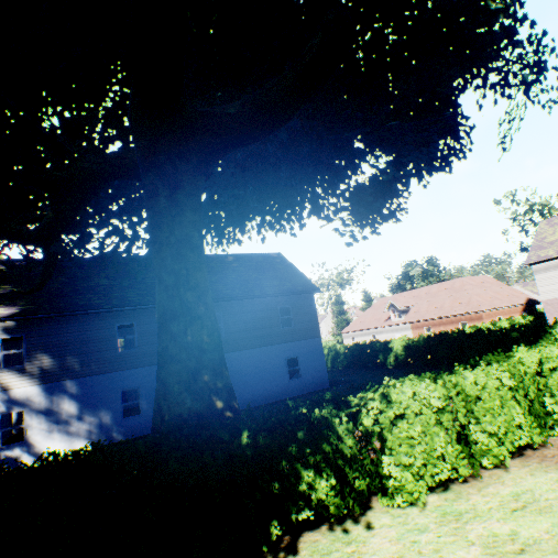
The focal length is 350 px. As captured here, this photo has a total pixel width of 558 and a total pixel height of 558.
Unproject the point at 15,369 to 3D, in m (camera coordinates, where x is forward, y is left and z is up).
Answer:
(17.85, 12.61, -4.31)

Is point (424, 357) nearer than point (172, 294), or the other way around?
point (172, 294)

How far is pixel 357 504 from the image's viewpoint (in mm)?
7048

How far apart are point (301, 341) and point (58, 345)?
46.5ft

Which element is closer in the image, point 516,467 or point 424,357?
point 516,467

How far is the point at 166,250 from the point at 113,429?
43.9ft

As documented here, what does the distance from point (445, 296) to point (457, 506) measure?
3970cm

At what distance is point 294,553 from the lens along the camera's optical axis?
21.1 ft

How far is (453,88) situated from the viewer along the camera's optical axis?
11859mm

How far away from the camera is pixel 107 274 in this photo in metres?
23.2

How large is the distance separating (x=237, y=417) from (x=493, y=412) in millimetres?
6016

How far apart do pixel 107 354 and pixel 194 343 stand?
12.1 meters

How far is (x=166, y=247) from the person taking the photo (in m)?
10.2

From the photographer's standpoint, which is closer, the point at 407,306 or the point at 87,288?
the point at 87,288

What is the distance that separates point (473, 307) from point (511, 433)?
107 ft

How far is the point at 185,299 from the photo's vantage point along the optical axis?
399 inches

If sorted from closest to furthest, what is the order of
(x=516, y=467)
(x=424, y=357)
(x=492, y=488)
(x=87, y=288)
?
(x=492, y=488) → (x=516, y=467) → (x=87, y=288) → (x=424, y=357)

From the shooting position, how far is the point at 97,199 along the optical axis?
13.7m

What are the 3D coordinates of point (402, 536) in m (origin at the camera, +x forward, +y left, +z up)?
(6.28, -2.20, -4.56)

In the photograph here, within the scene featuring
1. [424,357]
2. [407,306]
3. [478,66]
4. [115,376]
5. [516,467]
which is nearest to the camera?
[516,467]

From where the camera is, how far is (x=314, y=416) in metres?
7.48

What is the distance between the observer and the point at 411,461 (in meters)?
7.19

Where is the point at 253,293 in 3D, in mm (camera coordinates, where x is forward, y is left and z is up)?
(23938, 1655, -933)
